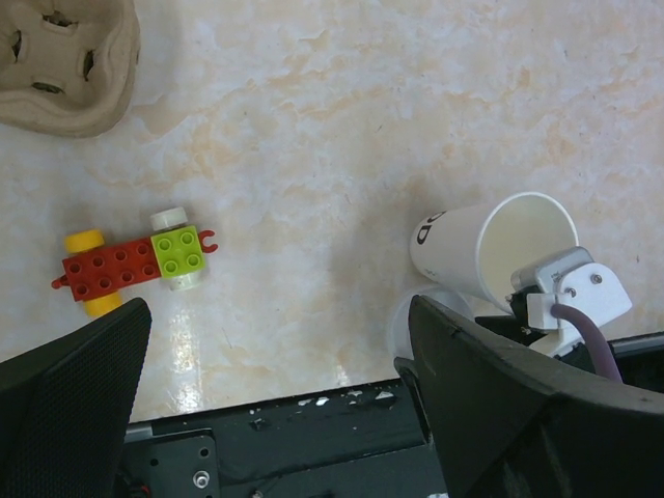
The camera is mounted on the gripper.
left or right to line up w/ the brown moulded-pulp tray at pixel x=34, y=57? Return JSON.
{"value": "left"}
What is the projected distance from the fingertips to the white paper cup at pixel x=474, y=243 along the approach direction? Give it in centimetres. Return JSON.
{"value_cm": 12.0}
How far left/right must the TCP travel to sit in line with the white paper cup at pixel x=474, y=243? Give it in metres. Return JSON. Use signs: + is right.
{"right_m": 0.134}
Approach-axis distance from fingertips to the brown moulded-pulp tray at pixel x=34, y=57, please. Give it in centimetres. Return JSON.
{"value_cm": 20.6}
